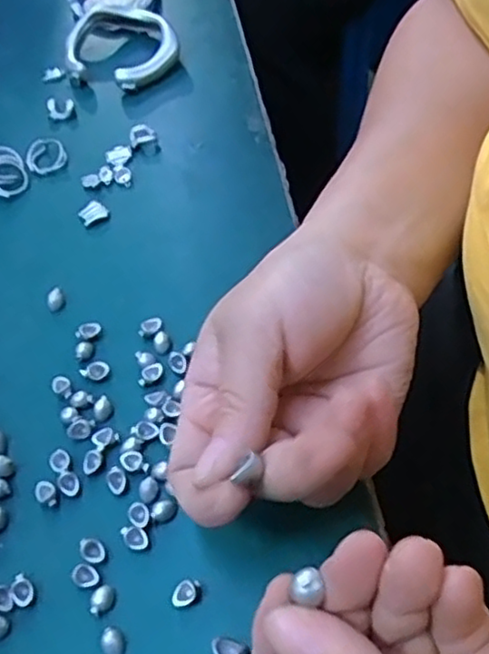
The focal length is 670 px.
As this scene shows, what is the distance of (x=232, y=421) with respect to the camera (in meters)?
0.216

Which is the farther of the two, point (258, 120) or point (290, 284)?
point (258, 120)

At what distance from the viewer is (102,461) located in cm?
27.3

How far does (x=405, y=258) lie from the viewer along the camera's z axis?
25.9 cm

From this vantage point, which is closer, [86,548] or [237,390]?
[237,390]

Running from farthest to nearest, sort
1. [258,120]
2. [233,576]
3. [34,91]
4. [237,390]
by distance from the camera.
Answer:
[34,91] > [258,120] > [233,576] > [237,390]

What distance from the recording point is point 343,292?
0.771 feet

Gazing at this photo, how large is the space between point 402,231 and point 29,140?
228 mm

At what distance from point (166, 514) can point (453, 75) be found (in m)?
0.225

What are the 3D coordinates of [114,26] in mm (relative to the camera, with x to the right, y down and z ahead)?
(-83, -192, 441)

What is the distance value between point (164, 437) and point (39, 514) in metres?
0.056

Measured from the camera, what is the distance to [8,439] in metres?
0.286

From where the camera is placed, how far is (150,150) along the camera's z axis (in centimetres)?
37.8

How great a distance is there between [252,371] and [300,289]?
0.033 m

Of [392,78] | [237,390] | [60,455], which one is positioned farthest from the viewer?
[392,78]

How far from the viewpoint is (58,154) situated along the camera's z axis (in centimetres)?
38.0

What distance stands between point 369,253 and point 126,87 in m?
0.223

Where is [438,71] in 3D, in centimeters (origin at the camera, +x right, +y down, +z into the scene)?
(8.9, -11.7, 30.6)

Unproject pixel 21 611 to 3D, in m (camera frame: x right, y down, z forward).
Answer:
(-0.080, 0.102, 0.244)

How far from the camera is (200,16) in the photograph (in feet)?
1.444

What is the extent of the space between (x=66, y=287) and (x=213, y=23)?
0.215m

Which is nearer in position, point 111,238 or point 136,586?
point 136,586

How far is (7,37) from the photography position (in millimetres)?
447
